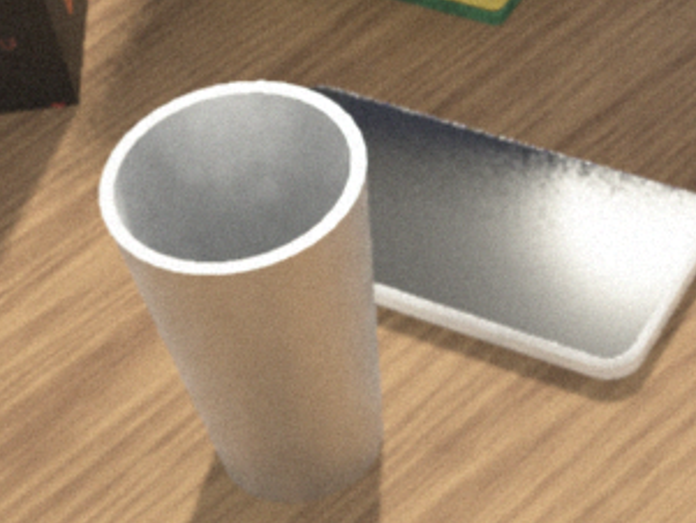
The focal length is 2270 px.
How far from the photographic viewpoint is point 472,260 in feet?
2.193

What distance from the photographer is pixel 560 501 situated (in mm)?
614

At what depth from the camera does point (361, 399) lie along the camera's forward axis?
60.8 centimetres

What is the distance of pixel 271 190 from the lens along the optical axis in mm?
610

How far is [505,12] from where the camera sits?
2.451 ft

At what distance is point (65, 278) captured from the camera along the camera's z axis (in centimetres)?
70.0

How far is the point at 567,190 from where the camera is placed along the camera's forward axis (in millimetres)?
682

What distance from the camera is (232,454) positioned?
618 mm
